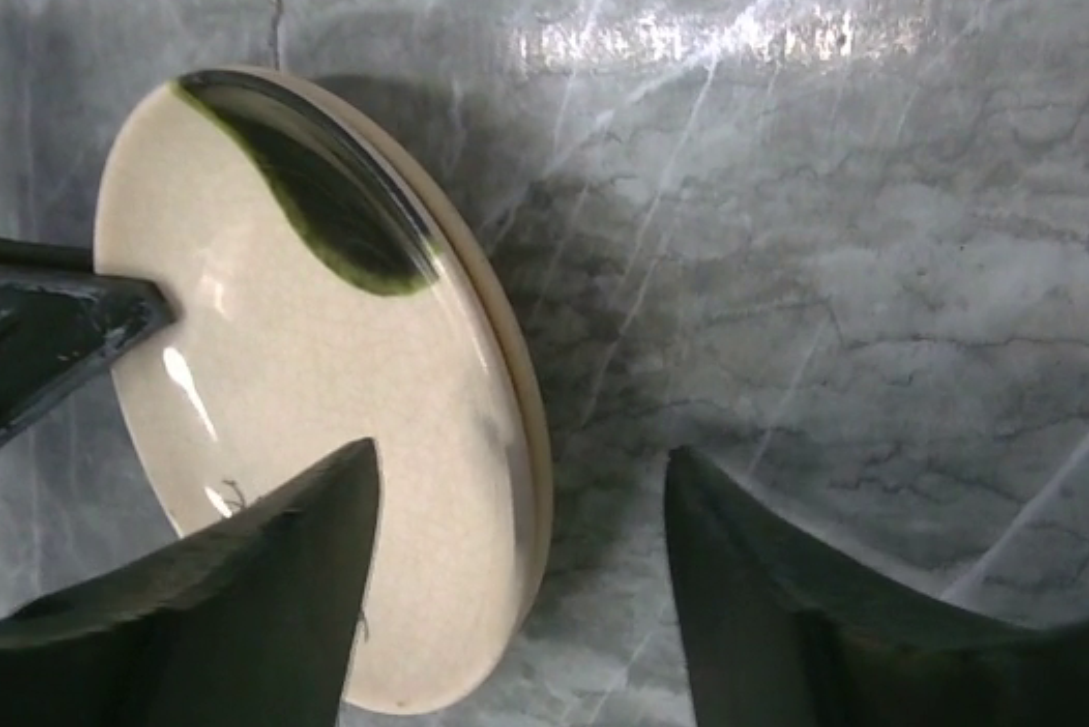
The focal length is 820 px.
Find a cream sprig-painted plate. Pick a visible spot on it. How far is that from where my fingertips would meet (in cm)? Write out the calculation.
Where the fingertips would meet: at (516, 463), depth ≈ 14.9 cm
Cream sprig-painted plate: at (338, 299), depth ≈ 18.9 cm
Forward = object depth - fingertip depth = 18.9 - 14.9 = 4.0 cm
Right of the fingertips ≈ -4.3 cm
Down from the fingertips ≈ -3.3 cm
Straight-line distance = √(forward² + right² + down²) = √(4.0² + (-4.3)² + (-3.3)²) = 6.7 cm
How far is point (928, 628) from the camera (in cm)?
6.8
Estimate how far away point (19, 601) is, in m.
0.381
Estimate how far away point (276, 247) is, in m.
0.197
